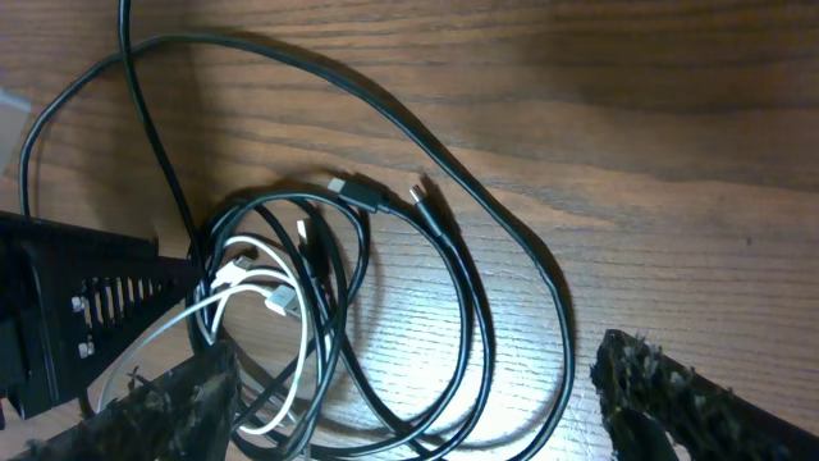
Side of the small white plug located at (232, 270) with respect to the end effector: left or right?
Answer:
Left!
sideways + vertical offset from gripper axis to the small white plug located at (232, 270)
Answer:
Shift 3.9 inches to the left and 2.0 inches down.
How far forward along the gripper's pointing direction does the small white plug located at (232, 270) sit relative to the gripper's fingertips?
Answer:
Estimated 5.3 inches.
